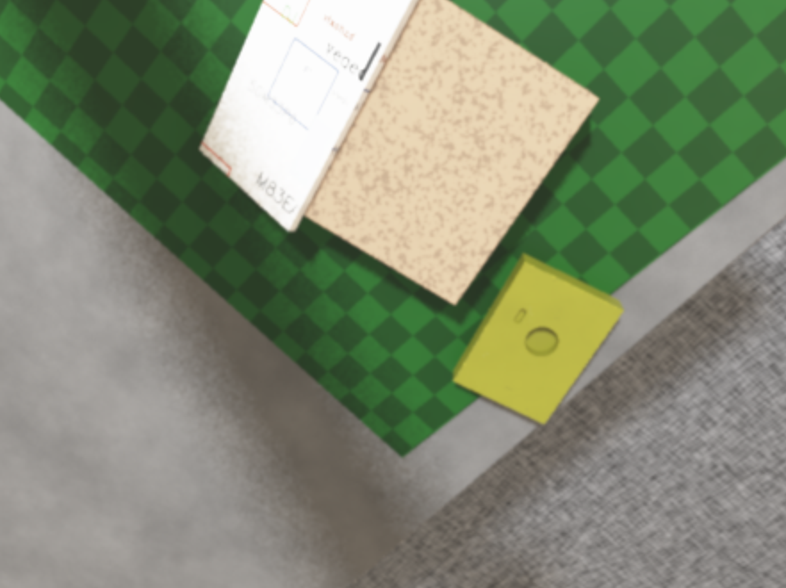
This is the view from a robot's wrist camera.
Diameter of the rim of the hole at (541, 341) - 2 cm
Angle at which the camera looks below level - 68°
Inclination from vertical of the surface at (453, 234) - 90°
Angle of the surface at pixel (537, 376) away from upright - 90°
